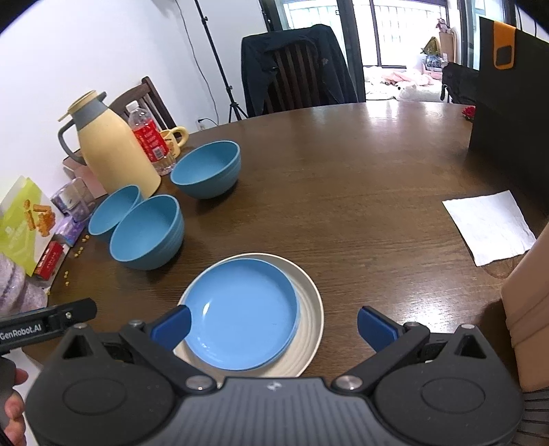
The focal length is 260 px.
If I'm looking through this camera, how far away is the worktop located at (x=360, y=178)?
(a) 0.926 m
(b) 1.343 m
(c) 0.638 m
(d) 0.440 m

(d) 0.440 m

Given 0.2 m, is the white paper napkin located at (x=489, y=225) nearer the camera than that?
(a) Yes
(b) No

(b) No

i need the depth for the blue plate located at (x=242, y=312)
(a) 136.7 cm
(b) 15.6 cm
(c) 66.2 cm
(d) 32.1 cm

(d) 32.1 cm

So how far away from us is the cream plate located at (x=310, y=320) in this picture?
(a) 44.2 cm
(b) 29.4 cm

(b) 29.4 cm

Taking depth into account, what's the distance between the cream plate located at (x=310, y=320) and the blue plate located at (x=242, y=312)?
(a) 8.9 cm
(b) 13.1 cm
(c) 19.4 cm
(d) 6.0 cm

(a) 8.9 cm

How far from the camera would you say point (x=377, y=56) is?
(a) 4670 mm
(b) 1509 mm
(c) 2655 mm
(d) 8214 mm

(c) 2655 mm

